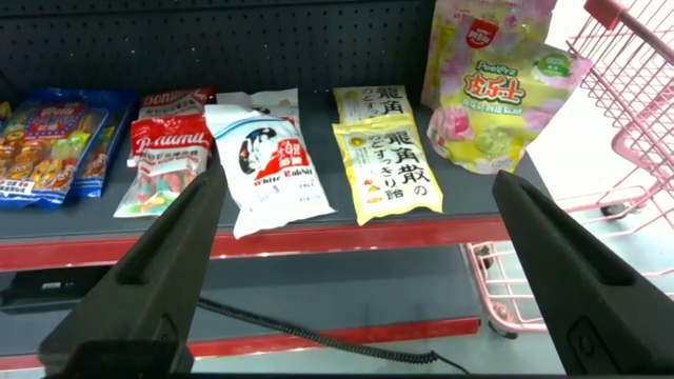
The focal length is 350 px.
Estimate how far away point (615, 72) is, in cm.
45.9
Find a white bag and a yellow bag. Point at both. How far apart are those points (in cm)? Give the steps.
White bag: at (268, 158), depth ≈ 46.7 cm
Yellow bag: at (390, 153), depth ≈ 50.8 cm
Offset in the image plane ≈ 17.2 cm
Depth offset = 50.8 - 46.7 = 4.1 cm
Straight-line distance = sqrt(offset in the image plane^2 + depth offset^2) = sqrt(17.2^2 + 4.1^2) = 17.7 cm
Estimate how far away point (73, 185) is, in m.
0.48
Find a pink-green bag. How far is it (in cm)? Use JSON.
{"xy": [495, 85], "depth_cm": 43.8}
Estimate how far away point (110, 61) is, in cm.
54.8
